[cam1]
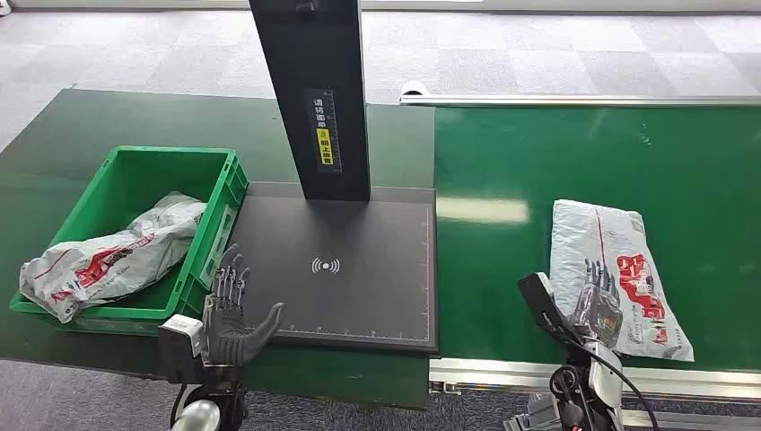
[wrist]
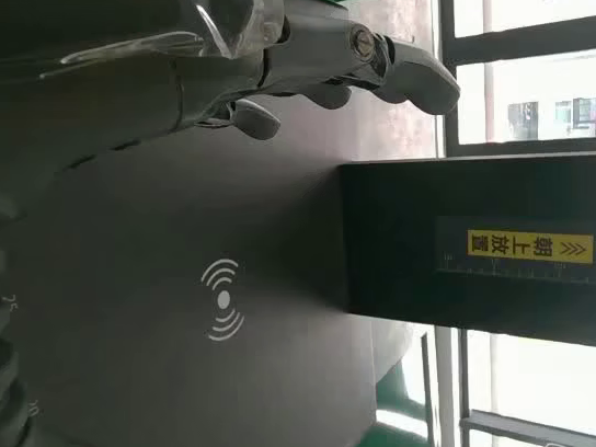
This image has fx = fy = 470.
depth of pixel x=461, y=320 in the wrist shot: 39.3 cm
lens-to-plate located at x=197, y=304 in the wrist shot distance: 28.7 cm
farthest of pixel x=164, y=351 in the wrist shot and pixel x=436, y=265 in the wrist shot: pixel x=436, y=265 in the wrist shot
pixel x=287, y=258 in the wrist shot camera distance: 36.9 cm
